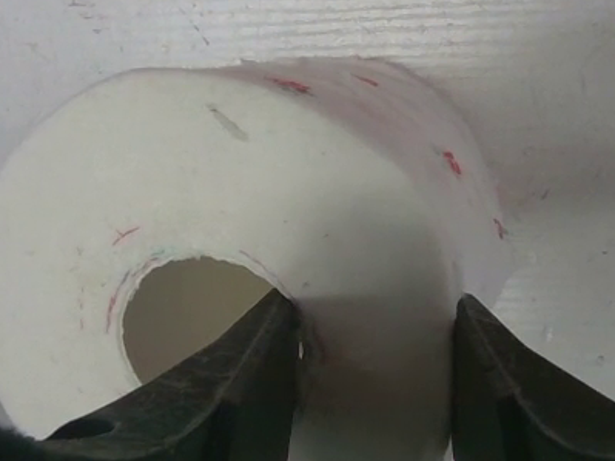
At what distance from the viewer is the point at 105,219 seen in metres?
0.138

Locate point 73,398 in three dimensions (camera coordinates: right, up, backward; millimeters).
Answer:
(-50, -36, -152)

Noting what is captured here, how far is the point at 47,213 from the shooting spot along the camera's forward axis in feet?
0.464

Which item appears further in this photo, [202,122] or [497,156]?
[497,156]

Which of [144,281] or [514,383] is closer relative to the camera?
[514,383]

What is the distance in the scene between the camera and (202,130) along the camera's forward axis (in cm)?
12.7

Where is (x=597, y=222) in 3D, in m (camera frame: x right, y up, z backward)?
(0.100, 0.003, -0.220)

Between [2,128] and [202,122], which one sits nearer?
[202,122]

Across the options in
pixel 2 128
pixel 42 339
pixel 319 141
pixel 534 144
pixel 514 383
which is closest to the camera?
pixel 514 383

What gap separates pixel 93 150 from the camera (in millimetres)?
134

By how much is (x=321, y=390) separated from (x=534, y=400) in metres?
0.059

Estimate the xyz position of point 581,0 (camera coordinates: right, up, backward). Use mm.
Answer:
(88, 73, -203)

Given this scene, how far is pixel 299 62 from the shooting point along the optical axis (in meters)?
0.235

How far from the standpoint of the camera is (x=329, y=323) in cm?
13.0

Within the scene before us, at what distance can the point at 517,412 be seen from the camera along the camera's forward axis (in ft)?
0.254

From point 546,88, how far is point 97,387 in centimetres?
16.1

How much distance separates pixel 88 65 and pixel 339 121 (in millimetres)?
171

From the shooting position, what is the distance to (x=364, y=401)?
0.435 ft

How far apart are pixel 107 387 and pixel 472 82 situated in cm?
14.7

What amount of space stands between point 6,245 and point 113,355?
3.2 centimetres

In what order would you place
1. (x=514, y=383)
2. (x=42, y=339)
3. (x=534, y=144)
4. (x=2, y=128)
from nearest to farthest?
(x=514, y=383), (x=42, y=339), (x=534, y=144), (x=2, y=128)

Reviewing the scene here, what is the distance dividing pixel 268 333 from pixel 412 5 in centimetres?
14.7

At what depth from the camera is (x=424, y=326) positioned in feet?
0.414
